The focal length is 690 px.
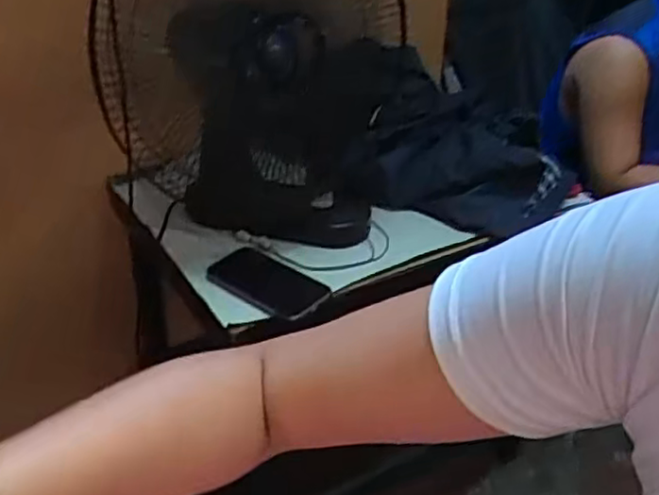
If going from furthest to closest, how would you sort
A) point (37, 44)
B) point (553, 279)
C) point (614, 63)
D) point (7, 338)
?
point (614, 63), point (7, 338), point (37, 44), point (553, 279)

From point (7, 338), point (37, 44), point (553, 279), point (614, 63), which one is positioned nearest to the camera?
point (553, 279)

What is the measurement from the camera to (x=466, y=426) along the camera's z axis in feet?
1.026

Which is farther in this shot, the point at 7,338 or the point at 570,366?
the point at 7,338

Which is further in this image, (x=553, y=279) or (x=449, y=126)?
(x=449, y=126)

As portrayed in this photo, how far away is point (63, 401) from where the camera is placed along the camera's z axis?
3.663ft

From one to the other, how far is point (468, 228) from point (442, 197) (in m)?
0.060

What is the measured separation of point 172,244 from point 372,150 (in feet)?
1.148

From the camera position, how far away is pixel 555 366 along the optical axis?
0.251 m

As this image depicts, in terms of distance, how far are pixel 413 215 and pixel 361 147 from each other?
0.132 m

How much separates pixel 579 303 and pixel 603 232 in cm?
2.6

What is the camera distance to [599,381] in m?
0.240

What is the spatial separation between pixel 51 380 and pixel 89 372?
0.196 feet

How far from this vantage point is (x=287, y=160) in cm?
96.9

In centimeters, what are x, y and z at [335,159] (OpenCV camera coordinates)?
(0.9, -13.2, 102.6)

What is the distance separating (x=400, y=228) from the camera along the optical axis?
0.998 m

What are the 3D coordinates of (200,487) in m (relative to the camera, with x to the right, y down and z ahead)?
(-0.064, 0.119, 0.340)

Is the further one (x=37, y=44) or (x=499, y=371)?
(x=37, y=44)

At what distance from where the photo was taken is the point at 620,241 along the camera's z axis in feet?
0.760

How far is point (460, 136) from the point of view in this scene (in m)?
1.091

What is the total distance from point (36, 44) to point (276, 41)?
289 millimetres

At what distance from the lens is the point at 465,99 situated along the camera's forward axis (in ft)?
3.984

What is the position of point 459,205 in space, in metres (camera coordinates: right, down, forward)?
(0.193, -0.062, 1.017)
